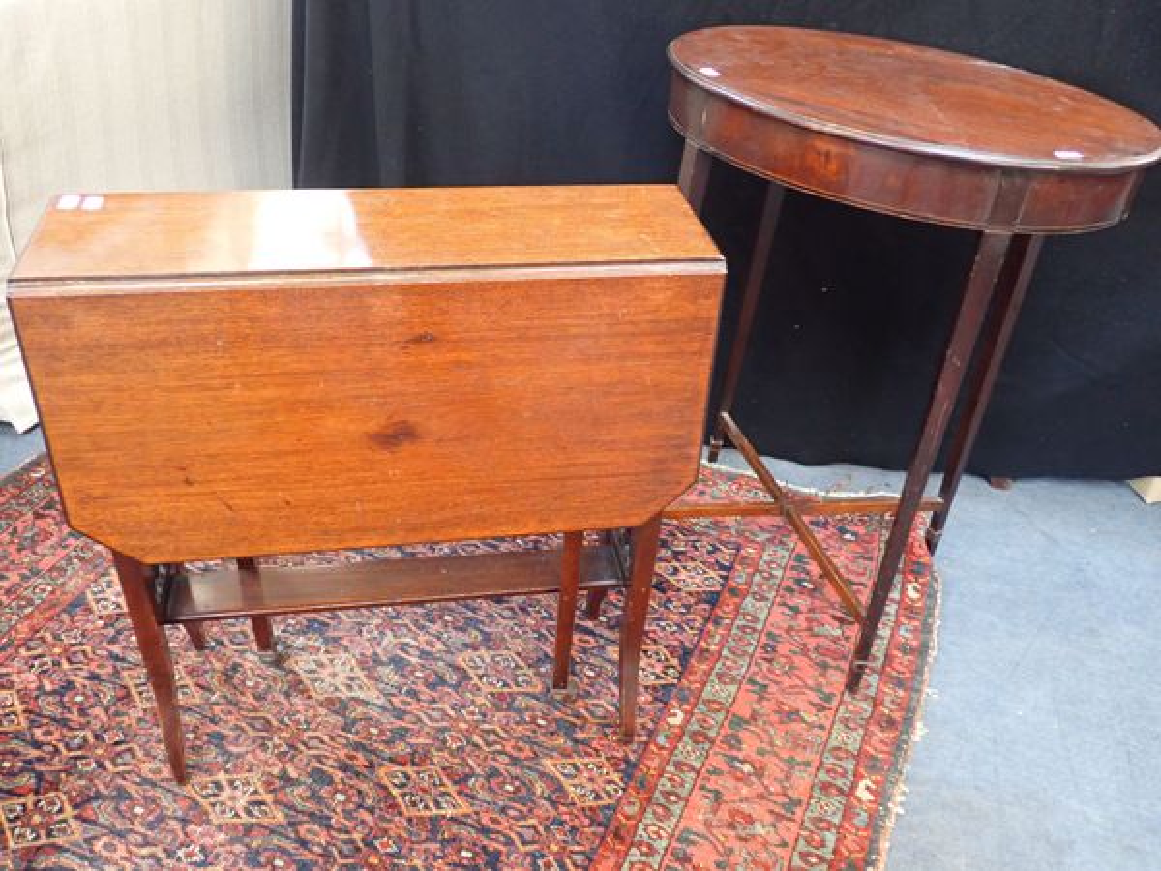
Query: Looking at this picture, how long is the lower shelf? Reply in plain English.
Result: End to end, the lower shelf spans about 0.49 metres.
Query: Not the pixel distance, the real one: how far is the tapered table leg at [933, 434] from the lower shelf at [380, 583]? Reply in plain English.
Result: The straight-line distance between the tapered table leg at [933, 434] and the lower shelf at [380, 583] is 0.63 metres.
